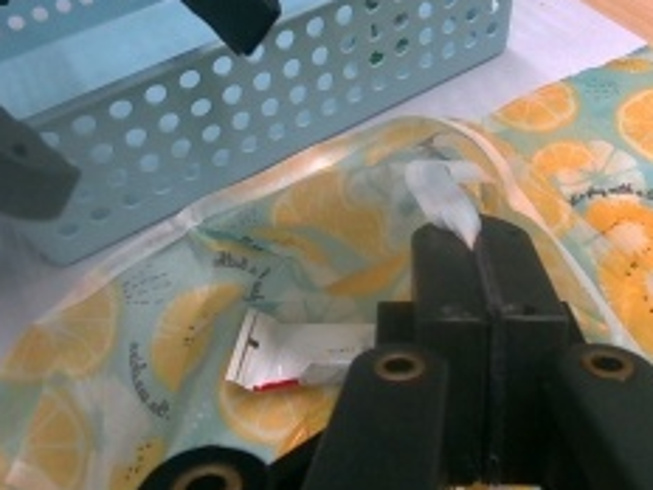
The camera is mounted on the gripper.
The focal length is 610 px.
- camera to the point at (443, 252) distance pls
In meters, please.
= 0.098
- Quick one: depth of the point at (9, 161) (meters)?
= 0.133
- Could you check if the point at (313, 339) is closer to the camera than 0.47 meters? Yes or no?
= yes
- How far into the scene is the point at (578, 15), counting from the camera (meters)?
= 0.360
